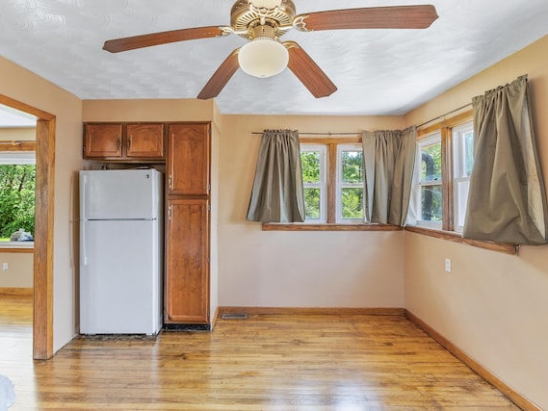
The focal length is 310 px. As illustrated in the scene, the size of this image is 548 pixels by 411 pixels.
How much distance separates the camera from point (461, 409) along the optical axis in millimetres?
2087

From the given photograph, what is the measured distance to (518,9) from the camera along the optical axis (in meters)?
1.71

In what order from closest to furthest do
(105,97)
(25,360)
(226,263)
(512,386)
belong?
(512,386) < (25,360) < (105,97) < (226,263)

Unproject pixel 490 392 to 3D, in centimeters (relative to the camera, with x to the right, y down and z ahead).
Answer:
(157, 135, 228)

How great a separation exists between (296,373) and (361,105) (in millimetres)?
2724

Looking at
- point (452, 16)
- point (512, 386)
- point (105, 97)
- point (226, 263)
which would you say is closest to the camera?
point (452, 16)

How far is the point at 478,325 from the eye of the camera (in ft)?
8.36

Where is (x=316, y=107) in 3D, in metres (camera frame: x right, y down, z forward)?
(0.47, -1.09, 3.46)

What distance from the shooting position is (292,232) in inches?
149

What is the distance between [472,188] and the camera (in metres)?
2.32

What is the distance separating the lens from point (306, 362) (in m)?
2.65

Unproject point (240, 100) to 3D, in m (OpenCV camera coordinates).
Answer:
(-0.36, -1.10, 3.24)

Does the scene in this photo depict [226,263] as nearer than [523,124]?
No

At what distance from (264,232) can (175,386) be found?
6.30ft

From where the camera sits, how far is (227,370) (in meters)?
2.51

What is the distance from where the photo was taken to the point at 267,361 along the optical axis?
266cm

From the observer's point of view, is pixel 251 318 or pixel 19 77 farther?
pixel 251 318

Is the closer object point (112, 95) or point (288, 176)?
point (112, 95)

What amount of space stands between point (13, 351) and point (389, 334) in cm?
360

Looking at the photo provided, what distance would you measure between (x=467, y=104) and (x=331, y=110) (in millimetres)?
1364

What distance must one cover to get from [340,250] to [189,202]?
6.18ft

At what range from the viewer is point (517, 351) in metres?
2.17

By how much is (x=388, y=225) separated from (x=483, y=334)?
5.03 ft
